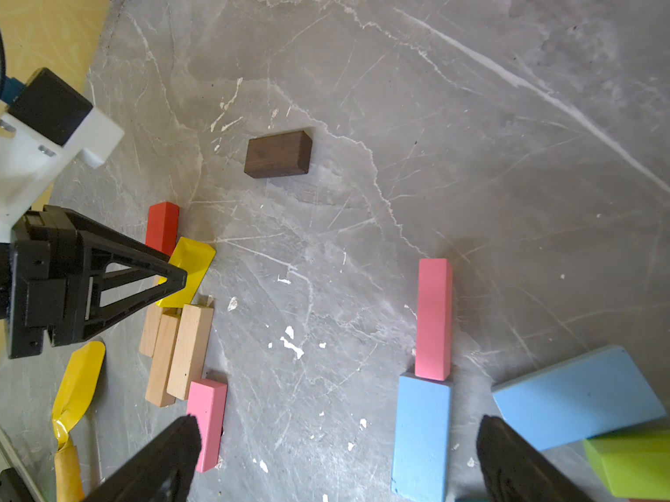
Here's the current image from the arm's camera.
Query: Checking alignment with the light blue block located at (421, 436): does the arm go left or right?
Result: right
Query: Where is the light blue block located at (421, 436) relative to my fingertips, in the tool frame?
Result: 0.05 metres right / 0.06 metres down / 0.04 metres forward
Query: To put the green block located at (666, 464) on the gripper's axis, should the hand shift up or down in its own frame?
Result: down
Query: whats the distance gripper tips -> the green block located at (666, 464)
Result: 0.13 metres
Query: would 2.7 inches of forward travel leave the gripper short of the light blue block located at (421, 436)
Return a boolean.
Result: false
